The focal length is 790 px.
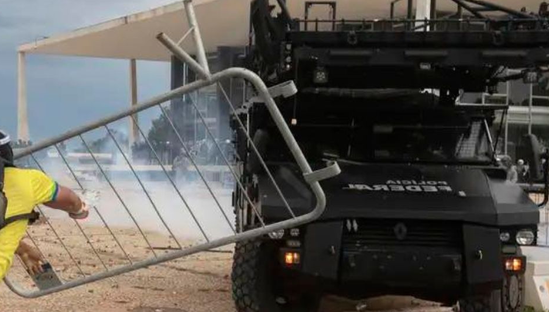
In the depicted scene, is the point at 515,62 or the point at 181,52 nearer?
the point at 181,52

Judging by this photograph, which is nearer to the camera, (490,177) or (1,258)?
(1,258)

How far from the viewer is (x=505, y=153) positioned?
297 inches

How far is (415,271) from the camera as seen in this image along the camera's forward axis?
5830mm

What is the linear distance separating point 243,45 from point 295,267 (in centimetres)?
368

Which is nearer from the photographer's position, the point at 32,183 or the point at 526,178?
the point at 32,183

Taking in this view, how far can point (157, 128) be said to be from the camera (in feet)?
16.6

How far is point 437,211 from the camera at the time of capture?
5.90 meters

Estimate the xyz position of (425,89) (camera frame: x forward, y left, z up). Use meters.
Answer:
(7.31, -1.38, 0.61)

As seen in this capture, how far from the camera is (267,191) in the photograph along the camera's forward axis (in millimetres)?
5840

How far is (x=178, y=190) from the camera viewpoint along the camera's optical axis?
4.89m

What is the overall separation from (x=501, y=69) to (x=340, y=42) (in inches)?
60.1

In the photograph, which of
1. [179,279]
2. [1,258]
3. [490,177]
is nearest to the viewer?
[1,258]

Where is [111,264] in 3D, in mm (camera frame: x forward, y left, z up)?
(9302, 1931, -1286)

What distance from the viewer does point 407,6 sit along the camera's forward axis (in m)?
9.55

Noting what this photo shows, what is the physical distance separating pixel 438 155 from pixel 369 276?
173cm

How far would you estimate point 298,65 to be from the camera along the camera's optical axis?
20.8 feet

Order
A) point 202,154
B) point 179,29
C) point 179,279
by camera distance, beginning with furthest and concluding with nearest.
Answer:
1. point 179,29
2. point 179,279
3. point 202,154

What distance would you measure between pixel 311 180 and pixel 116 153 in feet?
5.70

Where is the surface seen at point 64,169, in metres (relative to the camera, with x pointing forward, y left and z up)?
(5.69, 1.53, -0.10)

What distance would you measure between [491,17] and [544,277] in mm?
2797

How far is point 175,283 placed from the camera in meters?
9.02

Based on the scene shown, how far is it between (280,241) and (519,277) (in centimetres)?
205
